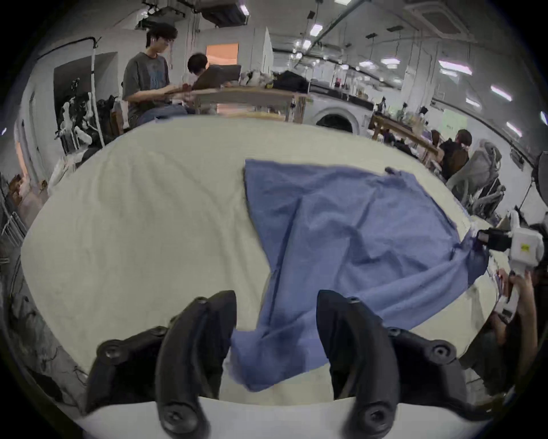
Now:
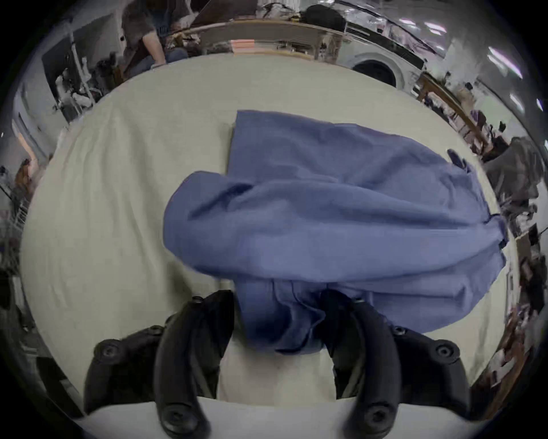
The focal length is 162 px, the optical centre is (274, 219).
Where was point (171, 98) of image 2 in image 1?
[200, 154]
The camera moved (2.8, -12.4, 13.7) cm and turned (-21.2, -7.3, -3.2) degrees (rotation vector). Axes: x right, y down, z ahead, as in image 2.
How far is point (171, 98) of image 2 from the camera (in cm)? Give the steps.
Same point in image 1: (200, 154)
Lens distortion: too large to triangulate
Estimated depth ~ 18.6 cm
